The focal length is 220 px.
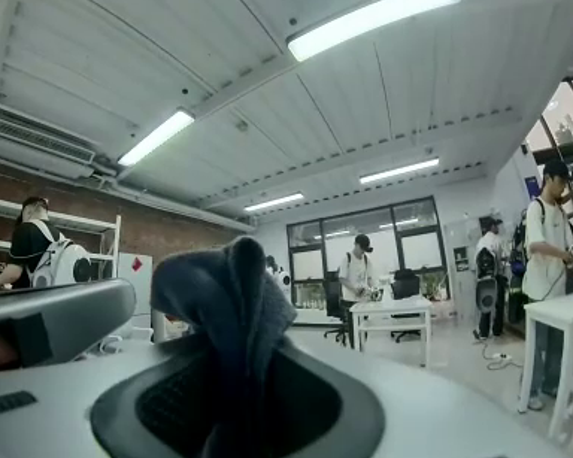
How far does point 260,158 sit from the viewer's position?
3.338 metres

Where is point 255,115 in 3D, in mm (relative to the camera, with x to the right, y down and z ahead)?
(-315, -1292, 2381)

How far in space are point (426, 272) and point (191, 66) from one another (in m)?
5.379

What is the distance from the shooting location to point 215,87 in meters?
1.863

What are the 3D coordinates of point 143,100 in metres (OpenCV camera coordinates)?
(-1.398, -1.321, 1.792)

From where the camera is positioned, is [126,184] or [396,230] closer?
[126,184]

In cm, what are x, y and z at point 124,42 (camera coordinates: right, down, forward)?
(-120.1, -149.2, 115.3)

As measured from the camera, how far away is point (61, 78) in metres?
1.174

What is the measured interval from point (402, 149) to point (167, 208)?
156.53 inches

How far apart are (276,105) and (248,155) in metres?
1.094

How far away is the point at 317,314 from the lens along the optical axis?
17.205 ft

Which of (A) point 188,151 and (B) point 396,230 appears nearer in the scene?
(A) point 188,151

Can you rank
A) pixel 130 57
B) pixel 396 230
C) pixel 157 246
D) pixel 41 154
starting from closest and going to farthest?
1. pixel 130 57
2. pixel 41 154
3. pixel 157 246
4. pixel 396 230

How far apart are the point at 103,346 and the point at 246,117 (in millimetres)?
3104

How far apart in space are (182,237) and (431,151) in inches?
192.76

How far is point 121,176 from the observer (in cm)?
271.0

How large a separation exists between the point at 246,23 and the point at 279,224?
182.40 inches

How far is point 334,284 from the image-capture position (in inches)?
181.96

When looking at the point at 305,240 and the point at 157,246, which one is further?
the point at 305,240

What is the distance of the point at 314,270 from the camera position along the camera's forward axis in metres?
5.345

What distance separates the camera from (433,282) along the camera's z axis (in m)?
4.520

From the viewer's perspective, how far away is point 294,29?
142.0 centimetres

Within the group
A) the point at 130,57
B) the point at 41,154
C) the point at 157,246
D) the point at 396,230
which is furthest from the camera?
the point at 396,230
